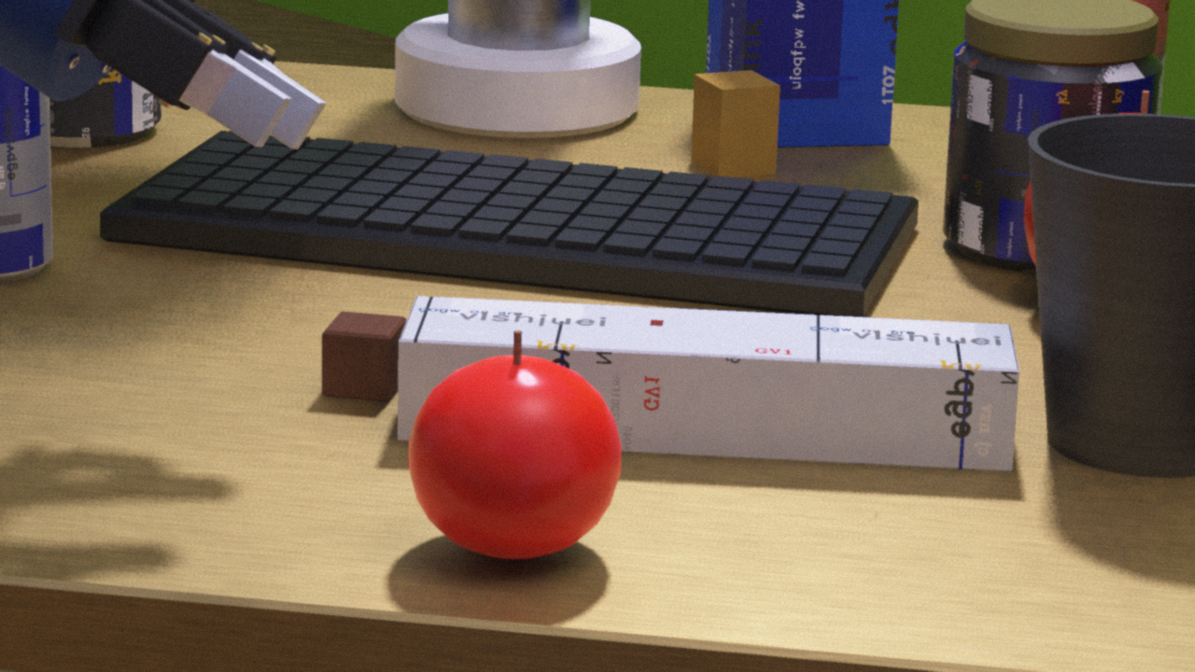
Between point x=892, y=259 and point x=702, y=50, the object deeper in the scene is point x=702, y=50.
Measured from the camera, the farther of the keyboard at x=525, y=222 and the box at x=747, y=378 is the keyboard.
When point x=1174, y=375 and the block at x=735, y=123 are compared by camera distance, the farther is the block at x=735, y=123.
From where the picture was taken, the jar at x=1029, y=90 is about 122 cm away.
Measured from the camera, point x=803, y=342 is 104 cm away.
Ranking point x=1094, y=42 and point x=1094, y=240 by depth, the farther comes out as point x=1094, y=42.
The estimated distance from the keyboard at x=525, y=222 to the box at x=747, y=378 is 22 cm.
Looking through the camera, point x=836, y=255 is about 120 cm away.
